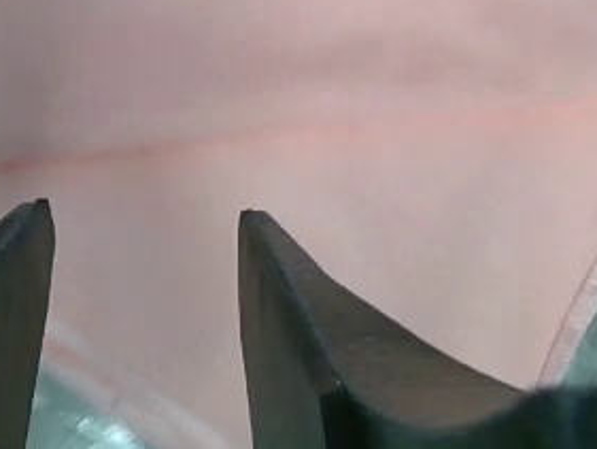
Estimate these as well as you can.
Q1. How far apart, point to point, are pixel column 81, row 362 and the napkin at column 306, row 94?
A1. It comes to 11.1 centimeters.

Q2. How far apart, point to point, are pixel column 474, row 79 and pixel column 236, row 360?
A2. It comes to 13.0 centimeters.

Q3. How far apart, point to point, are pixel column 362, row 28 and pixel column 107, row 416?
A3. It comes to 15.0 centimeters.

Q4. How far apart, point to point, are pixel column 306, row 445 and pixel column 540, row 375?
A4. It comes to 26.5 centimeters.

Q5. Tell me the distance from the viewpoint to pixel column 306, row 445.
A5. That's 7.6 centimeters.

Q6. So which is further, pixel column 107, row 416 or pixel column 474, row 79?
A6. pixel column 474, row 79

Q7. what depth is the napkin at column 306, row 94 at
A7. About 27.5 centimeters.

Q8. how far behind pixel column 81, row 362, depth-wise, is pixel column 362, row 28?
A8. Roughly 3.7 centimeters farther from the camera.

